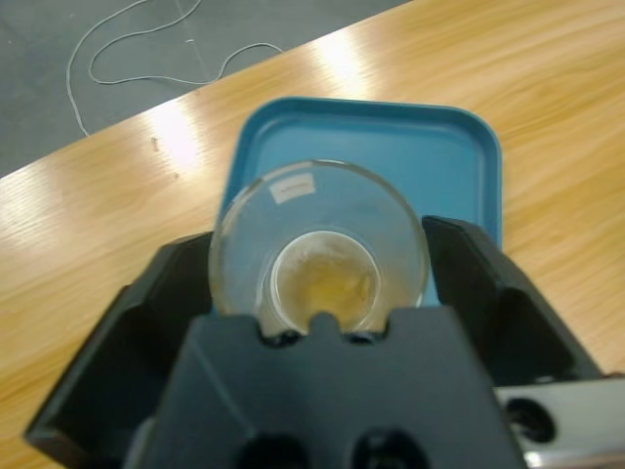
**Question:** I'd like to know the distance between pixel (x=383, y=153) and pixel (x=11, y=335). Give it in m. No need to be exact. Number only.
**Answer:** 0.28

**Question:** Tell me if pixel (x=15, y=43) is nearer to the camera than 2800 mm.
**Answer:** yes

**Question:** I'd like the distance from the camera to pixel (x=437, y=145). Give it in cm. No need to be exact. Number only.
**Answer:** 19

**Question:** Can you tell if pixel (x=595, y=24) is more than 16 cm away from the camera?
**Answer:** yes

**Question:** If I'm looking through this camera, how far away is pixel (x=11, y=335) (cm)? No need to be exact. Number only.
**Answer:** 19

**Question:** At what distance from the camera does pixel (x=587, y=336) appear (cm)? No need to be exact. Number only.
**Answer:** 16

